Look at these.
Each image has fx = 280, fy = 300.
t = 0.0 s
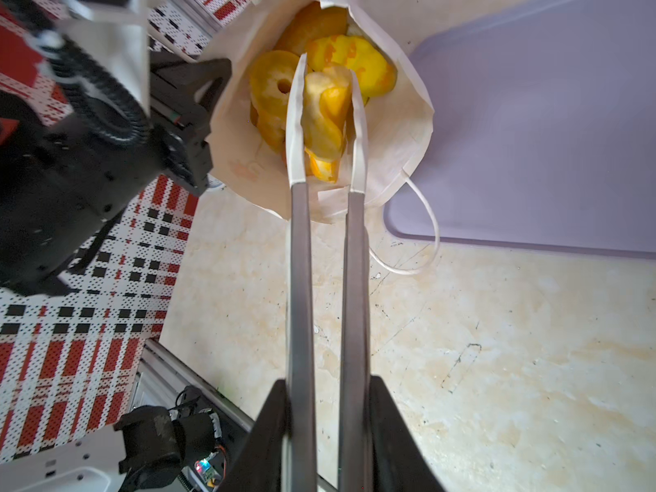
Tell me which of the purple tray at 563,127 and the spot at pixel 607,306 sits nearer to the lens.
spot at pixel 607,306

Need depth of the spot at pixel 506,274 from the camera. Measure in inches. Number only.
11.1

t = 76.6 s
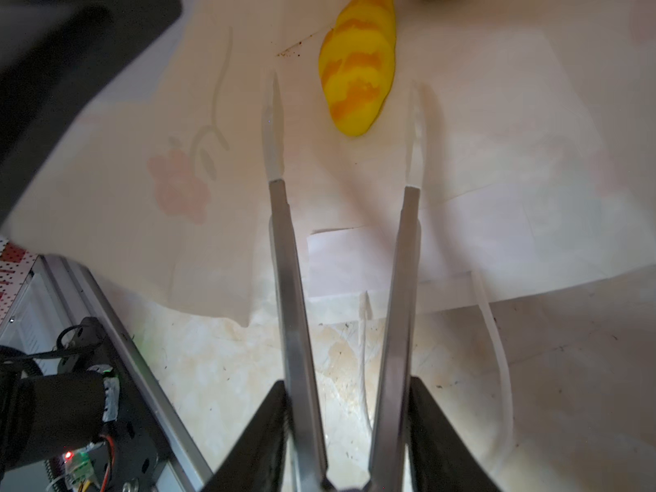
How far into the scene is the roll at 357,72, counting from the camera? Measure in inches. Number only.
7.4

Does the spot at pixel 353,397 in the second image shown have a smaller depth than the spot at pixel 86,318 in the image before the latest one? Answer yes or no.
Yes

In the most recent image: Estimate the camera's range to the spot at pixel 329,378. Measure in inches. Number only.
7.6

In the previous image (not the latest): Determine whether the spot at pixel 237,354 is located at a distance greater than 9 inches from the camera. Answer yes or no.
Yes

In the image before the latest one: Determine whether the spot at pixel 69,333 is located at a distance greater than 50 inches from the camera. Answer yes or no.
No

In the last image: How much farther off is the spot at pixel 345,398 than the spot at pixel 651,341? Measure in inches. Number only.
2.5

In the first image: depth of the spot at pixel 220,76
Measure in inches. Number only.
9.0

